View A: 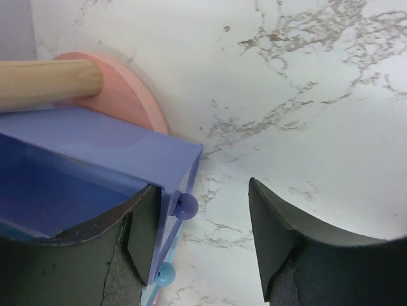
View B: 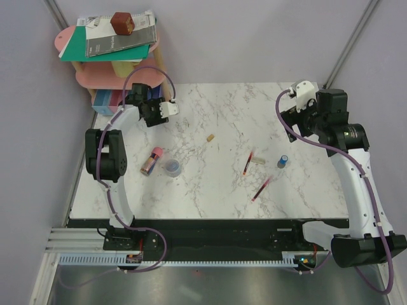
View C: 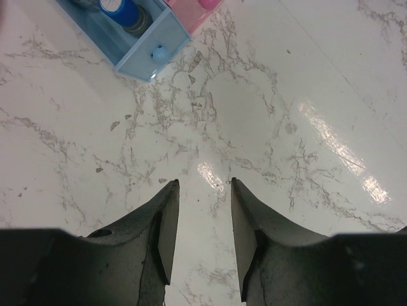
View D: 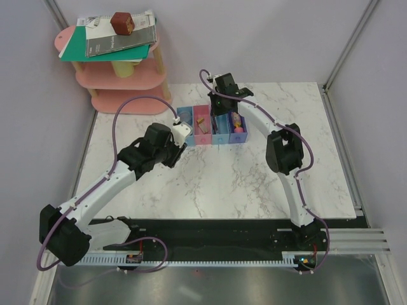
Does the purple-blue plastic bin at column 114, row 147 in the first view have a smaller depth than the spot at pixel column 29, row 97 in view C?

Yes.

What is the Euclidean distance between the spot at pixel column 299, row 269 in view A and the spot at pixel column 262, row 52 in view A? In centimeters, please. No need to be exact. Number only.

15

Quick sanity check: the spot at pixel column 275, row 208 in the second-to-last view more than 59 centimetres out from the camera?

No.

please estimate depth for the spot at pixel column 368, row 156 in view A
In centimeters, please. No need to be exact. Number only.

16

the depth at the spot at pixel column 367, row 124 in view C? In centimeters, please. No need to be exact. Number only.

27

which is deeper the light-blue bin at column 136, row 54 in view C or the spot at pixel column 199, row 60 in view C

spot at pixel column 199, row 60 in view C

